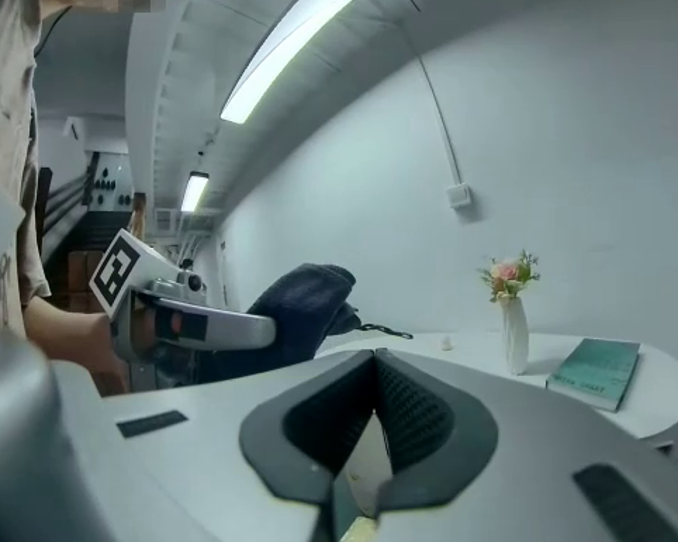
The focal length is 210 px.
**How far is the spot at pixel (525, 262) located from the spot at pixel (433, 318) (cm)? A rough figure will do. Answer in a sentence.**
The distance of the spot at pixel (525, 262) from the spot at pixel (433, 318) is about 60 cm.

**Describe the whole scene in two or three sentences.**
A wide-angle view from a gripper shows a white-walled room with long ceiling lights and a white table holding a vase of flowers and a green book. On the left, a person's arm is beside another gripper with a black-and-white marker, next to a dark blue fabric item. Stairs with a dark railing are visible in the background.

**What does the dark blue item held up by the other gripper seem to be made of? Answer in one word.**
Fabric

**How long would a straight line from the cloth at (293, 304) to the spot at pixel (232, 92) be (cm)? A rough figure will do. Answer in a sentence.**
A straight line from the cloth at (293, 304) to the spot at pixel (232, 92) would be 148 cm long.

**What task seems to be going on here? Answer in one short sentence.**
Someone seems to be handling a dark blue cloth item with a hand-held gripper.

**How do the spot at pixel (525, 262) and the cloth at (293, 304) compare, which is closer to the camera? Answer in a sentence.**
Of the spot at pixel (525, 262) and the cloth at (293, 304), nearest the camera position is the cloth at (293, 304).

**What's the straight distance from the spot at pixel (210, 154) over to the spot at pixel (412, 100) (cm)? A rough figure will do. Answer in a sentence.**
A straight line from the spot at pixel (210, 154) to the spot at pixel (412, 100) would be 229 cm long.

